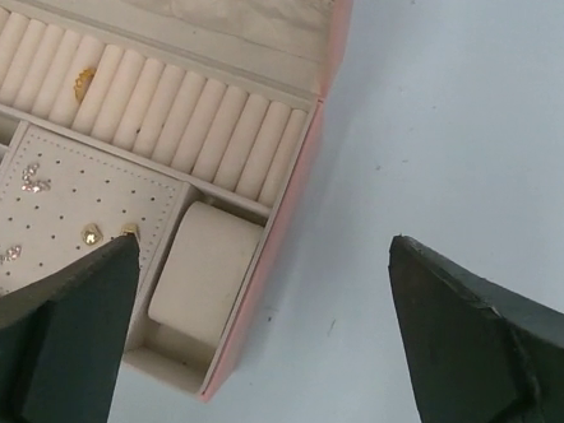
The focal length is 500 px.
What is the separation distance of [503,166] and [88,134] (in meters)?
0.264

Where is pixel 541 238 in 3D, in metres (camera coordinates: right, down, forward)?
(0.166, 0.017, 0.323)

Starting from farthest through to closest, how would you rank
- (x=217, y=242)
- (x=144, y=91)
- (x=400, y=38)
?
(x=400, y=38) > (x=144, y=91) > (x=217, y=242)

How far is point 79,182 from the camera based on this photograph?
27.8 centimetres

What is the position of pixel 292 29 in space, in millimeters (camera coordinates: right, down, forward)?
(5, -92, 249)

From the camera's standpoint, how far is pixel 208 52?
0.901 feet

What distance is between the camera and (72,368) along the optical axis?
0.324 ft

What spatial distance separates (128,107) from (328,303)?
0.176 m

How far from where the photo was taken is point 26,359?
80mm

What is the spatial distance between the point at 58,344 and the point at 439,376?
78mm

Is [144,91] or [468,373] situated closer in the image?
[468,373]

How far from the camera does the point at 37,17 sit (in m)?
0.295

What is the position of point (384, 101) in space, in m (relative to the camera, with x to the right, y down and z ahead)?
(0.071, -0.076, 0.343)

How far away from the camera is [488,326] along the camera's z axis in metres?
0.085

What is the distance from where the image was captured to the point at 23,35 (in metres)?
0.300

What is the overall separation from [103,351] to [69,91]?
22.0cm

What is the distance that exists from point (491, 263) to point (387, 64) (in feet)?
0.494

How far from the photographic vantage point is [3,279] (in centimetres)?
27.2

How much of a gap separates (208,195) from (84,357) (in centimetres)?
18.0

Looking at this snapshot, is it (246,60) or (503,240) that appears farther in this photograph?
(503,240)

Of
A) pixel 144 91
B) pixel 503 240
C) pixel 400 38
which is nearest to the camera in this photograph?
pixel 144 91

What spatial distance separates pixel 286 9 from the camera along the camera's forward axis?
9.28 inches

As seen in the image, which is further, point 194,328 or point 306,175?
point 306,175
